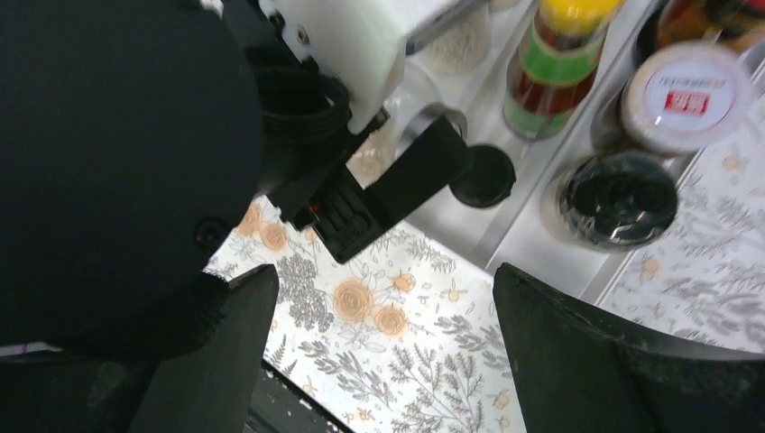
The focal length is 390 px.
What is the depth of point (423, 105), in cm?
27.3
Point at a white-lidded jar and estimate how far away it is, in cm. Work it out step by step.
Position in the image: (686, 98)
Edges: (656, 52), (712, 144)
Size in the image = sqrt((712 - 656)^2 + (144 - 52)^2) = 108 px
Real size: about 6.1 cm
Distance = focal length * real size / size in the image = 390 * 6.1 / 108 = 22.0 cm
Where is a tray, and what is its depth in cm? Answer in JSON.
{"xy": [498, 234], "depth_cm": 34.0}
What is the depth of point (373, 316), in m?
0.374
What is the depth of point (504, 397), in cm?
34.1
